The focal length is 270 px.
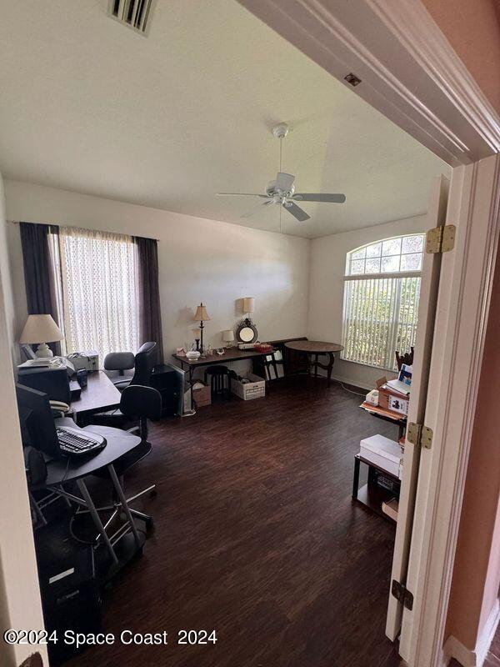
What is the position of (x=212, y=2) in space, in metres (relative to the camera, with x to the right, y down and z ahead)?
(-0.17, -1.52, 1.27)

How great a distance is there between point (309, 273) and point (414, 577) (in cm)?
515

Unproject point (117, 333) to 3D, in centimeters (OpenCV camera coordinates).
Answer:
(-179, 1, 370)

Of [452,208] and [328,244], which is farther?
[328,244]

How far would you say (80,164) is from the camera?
8.59 ft

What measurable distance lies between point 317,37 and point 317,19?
35mm

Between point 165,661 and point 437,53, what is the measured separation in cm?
236

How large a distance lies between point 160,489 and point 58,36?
9.79ft

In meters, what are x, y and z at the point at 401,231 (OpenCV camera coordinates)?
(2.32, -1.57, 4.22)

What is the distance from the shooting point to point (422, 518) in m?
1.12

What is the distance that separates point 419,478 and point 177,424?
289cm

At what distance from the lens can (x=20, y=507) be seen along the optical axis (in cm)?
46

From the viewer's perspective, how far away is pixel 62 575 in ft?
4.15

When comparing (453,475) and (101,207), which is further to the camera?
(101,207)

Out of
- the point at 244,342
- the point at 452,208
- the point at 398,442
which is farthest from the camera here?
the point at 244,342

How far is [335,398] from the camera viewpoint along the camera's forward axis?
4.39 m

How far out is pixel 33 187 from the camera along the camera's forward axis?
304 centimetres

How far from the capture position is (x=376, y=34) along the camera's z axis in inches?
20.7

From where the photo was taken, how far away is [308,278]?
577 centimetres

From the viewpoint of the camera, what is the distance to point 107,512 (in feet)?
6.86

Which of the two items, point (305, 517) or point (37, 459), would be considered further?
point (305, 517)

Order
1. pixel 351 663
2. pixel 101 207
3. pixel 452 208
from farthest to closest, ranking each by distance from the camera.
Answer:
pixel 101 207, pixel 351 663, pixel 452 208

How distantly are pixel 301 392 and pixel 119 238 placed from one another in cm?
358
